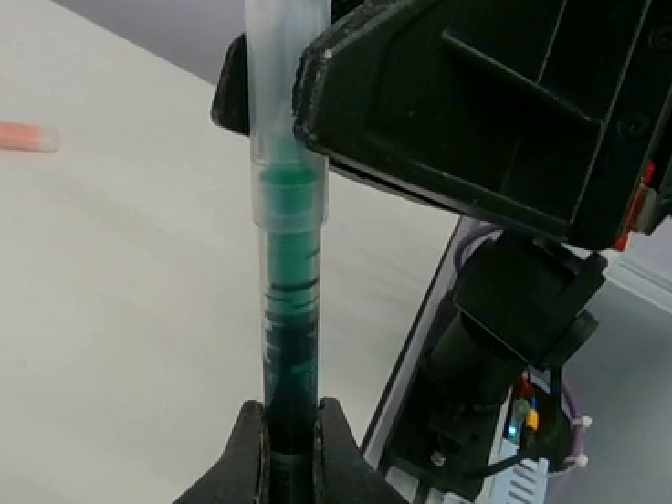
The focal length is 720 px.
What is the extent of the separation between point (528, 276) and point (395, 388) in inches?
5.50

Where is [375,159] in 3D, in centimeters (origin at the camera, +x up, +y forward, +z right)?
(1.4, 11.4, 0.6)

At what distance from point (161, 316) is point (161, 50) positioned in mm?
441

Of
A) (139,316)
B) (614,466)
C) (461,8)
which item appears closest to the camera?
(461,8)

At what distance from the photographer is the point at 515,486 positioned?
49.4cm

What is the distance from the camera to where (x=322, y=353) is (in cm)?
52.5

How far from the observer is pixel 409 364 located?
54.8 centimetres

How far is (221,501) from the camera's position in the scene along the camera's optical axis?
8.9 centimetres

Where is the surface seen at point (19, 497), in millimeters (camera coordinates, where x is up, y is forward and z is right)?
(-131, 363, -170)

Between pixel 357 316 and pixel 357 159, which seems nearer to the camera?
pixel 357 159

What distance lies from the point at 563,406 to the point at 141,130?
43.5 centimetres

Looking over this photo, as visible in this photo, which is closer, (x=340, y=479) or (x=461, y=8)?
(x=340, y=479)

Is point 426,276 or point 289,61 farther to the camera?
point 426,276

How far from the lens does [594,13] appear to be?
15.1 centimetres

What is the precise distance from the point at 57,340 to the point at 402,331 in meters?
0.265

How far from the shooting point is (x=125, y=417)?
0.424 meters

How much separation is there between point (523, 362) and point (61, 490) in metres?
0.303

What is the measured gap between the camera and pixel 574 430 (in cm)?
54.9

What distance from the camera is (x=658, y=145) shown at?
0.157 meters

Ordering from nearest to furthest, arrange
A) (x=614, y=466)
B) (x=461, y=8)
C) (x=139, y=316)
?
1. (x=461, y=8)
2. (x=139, y=316)
3. (x=614, y=466)

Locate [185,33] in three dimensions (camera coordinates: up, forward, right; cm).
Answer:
(24.1, 81.3, -16.8)

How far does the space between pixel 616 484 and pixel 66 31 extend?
2.163 feet

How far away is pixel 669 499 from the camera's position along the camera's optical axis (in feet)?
1.779
